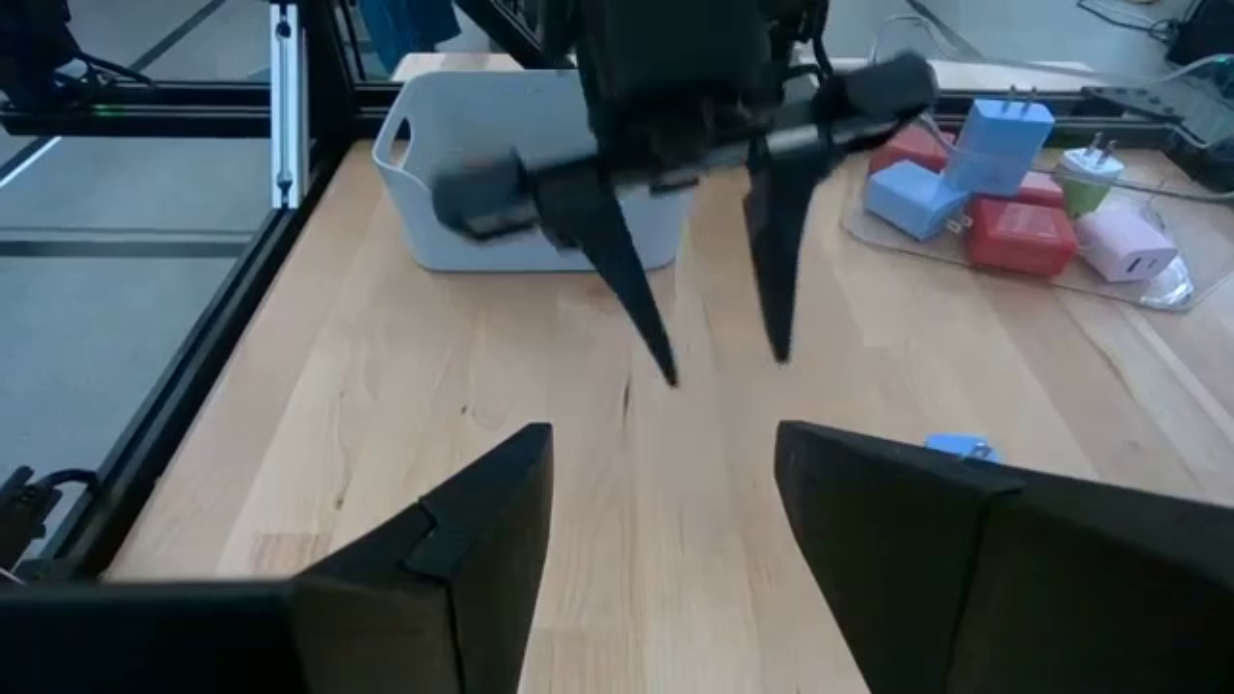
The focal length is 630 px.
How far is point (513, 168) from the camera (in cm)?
21.9
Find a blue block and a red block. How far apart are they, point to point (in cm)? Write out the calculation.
Blue block: pixel (914, 201), depth ≈ 43.5 cm
Red block: pixel (1022, 238), depth ≈ 40.8 cm
Difference across the image ≈ 6.6 cm
Depth difference = 43.5 - 40.8 = 2.7 cm
Straight-line distance = √(difference across the image² + depth difference²) = √(6.6² + 2.7²) = 7.1 cm
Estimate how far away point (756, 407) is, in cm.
34.4
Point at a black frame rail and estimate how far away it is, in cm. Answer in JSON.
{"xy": [182, 108], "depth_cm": 54.6}
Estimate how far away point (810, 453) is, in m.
0.091
